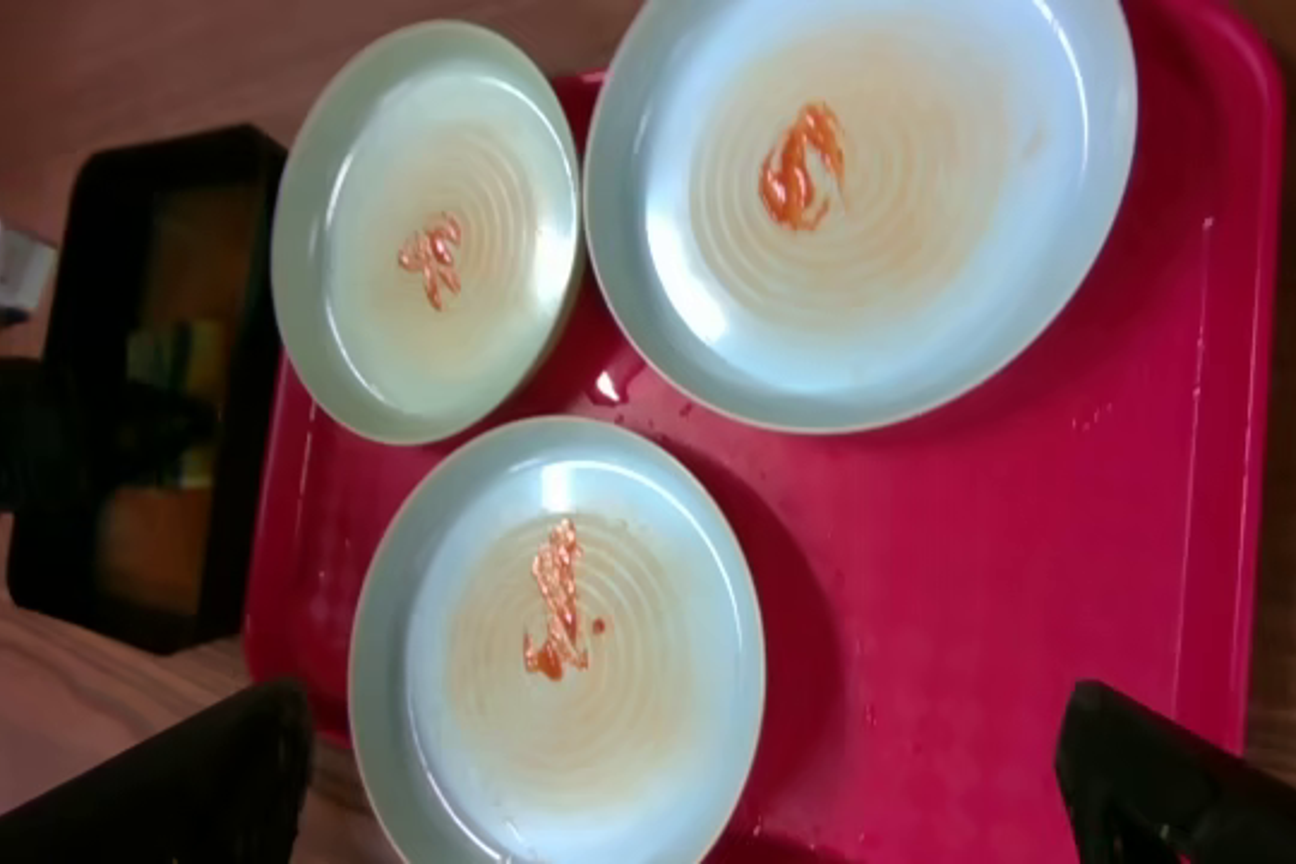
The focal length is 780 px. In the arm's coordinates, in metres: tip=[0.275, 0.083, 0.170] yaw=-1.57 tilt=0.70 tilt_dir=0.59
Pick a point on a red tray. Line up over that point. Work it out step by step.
Red tray: at (1052, 553)
Where the gripper would land: (916, 605)
Error right in the picture ~ 0.042 m
Error up in the picture ~ 0.018 m
Picture right, in the arm's axes = (cos(yaw), sin(yaw)) = (cos(-1.57), sin(-1.57)) = (0.001, -1.000)
Picture up, in the arm's axes = (-sin(yaw), cos(yaw)) = (1.000, 0.001)
Move = error right * picture right + error up * picture up = 0.042 * (0.001, -1.000) + 0.018 * (1.000, 0.001) = (0.018, -0.042) m
Goal = tip + move = (0.275, 0.083) + (0.018, -0.042) = (0.293, 0.041) m
Distance to move = sqrt(0.018**2 + (-0.042)**2) = 0.046 m
Lined up before moving (within 0.02 m)? 0.046 >= 0.02, so no
